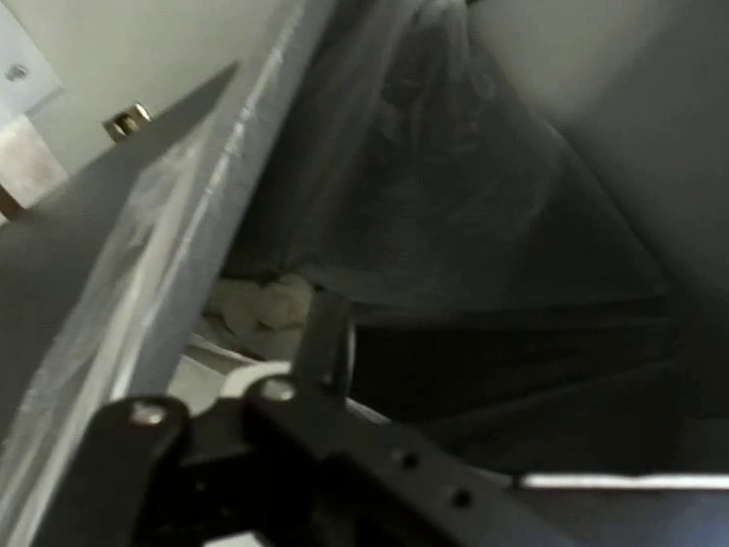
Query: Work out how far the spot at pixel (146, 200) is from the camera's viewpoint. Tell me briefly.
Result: 28.3 cm, roughly.
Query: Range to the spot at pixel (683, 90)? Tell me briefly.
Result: 38.3 cm from the camera.
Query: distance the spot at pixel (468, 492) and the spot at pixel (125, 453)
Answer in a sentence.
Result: They're about 4.7 cm apart.
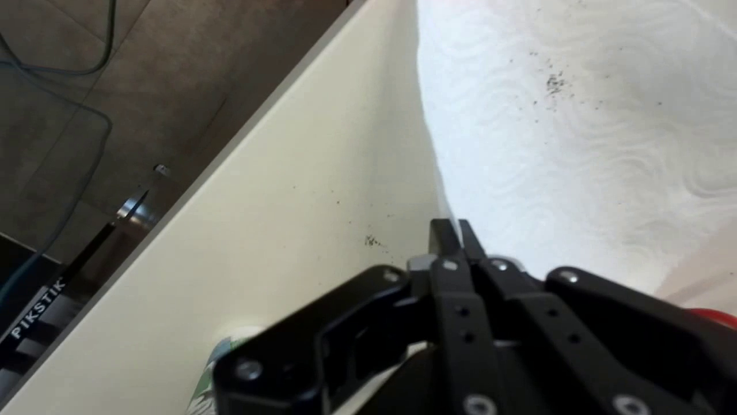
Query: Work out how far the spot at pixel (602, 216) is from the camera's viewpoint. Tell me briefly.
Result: 20.2 cm, roughly.
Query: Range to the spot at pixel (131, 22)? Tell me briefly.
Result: 97.2 cm from the camera.
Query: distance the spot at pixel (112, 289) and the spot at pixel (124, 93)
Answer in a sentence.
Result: They're about 94.1 cm apart.
